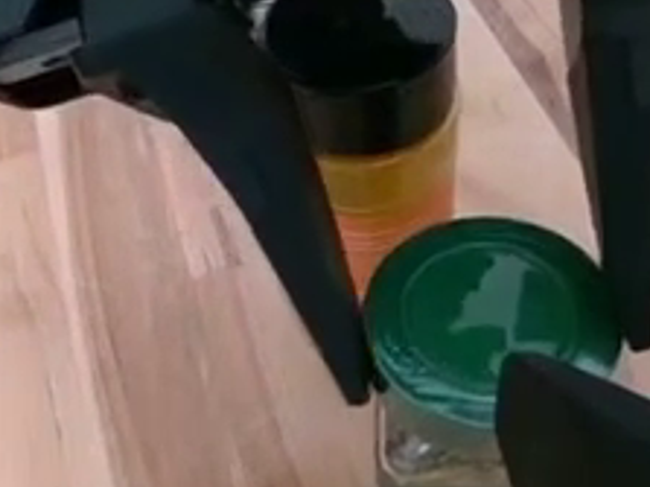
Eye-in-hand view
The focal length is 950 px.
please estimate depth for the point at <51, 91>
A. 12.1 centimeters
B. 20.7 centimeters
B

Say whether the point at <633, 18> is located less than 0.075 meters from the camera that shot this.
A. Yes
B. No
B

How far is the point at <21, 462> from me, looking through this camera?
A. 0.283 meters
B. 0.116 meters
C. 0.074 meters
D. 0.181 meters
A

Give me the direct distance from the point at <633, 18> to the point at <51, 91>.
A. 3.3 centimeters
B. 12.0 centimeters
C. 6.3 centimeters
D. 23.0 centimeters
B

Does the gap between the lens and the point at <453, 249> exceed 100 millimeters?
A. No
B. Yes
B

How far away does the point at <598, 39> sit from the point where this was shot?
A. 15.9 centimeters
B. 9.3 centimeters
A

